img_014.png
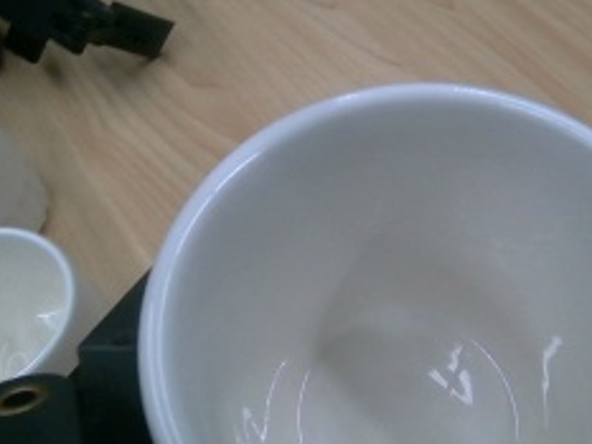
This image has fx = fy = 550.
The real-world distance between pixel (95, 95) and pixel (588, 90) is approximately 29.3 centimetres.
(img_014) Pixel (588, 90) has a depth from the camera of 31.9 centimetres.
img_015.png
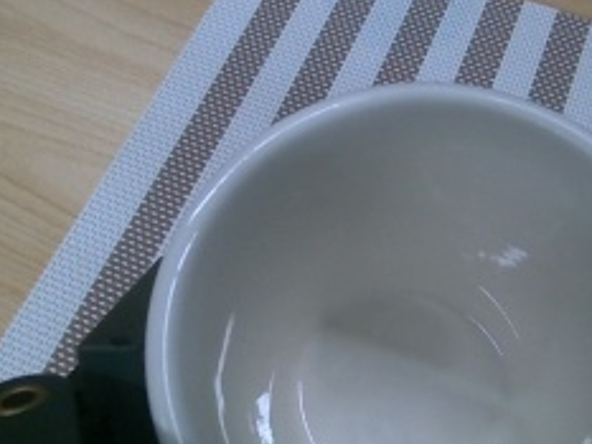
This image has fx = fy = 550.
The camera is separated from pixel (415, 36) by 17.7 centimetres.
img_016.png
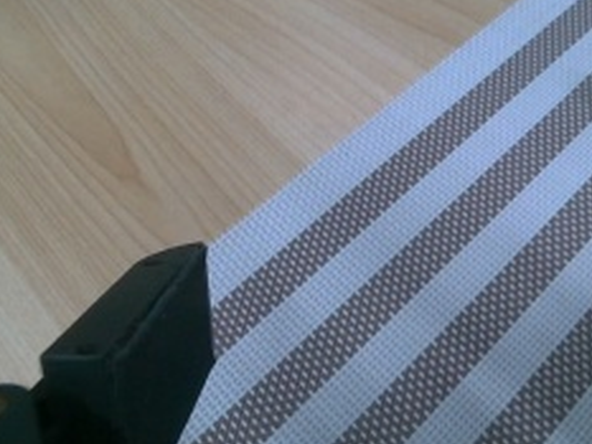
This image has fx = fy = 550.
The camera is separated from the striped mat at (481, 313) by 13.8 centimetres.
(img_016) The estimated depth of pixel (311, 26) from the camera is 19.4 centimetres.
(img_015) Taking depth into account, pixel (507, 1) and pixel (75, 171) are 14.7 centimetres apart.
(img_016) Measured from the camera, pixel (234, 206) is 16.3 centimetres away.
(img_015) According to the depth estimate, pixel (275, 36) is 18.2 centimetres from the camera.
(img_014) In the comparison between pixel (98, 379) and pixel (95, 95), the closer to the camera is pixel (98, 379).
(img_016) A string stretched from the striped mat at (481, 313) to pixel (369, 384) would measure 3.4 centimetres.
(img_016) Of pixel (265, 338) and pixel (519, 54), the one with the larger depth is pixel (519, 54).
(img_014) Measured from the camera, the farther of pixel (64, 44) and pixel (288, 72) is pixel (288, 72).
